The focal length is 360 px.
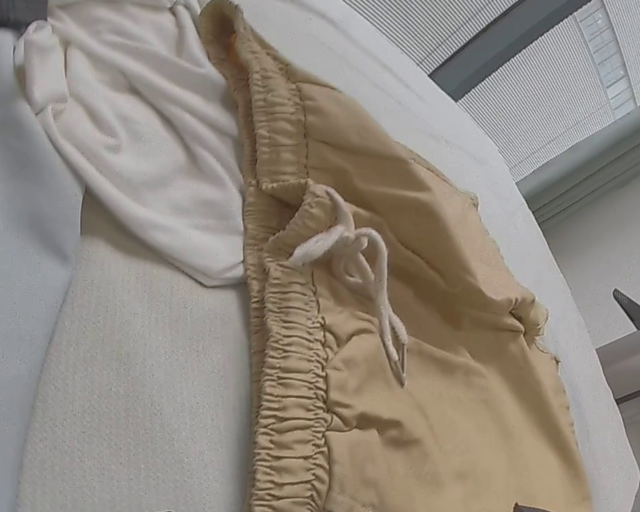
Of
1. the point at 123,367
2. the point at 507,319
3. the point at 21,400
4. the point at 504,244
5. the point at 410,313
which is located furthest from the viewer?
the point at 504,244

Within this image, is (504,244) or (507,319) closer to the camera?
(507,319)

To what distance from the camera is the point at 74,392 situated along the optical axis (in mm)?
98

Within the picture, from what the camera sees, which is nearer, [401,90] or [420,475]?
[420,475]

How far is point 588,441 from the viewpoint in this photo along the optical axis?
0.425 metres

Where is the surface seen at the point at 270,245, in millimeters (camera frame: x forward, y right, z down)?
(177, -24, -5)

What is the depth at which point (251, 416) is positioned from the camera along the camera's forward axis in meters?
0.135

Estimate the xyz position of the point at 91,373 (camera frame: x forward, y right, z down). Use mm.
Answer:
(105, -78, 36)

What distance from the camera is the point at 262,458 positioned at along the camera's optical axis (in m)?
0.118

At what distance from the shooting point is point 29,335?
0.095 m

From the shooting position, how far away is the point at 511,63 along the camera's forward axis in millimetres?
1288

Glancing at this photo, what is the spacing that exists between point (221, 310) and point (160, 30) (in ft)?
0.500

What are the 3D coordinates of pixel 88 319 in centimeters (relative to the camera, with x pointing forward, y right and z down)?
(11.6, -8.4, 2.0)

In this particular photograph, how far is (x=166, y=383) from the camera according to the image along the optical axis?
4.76 inches

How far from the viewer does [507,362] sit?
30.8 cm

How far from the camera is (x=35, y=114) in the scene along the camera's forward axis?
0.117 m

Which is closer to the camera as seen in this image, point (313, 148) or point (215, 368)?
point (215, 368)

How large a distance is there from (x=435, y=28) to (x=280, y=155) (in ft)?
4.717

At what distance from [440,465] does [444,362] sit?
7.6 cm

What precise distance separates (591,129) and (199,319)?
2.083m

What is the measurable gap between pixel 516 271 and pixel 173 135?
1.743ft

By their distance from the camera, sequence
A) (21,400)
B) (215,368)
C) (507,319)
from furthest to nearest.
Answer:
(507,319), (215,368), (21,400)

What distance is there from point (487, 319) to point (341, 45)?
48.5 cm
